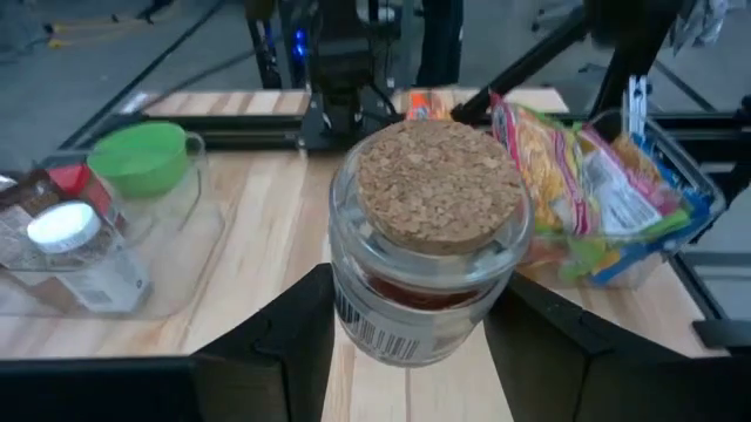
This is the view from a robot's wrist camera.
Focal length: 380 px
Q: What's the 3D distance the cork lid at pixel (439, 179) to the cork-topped jar at pixel (431, 212)?
A: 0.7 centimetres
Q: Say the depth of the cork-topped jar at pixel (431, 212).
A: 6.1 centimetres
Q: Would a 5 centimetres slot accommodate the cork lid at pixel (439, 179) widthwise? Yes or no?
A: yes
Q: Can you tell how far the cork lid at pixel (439, 179) is from the camera?
A: 6.5 centimetres
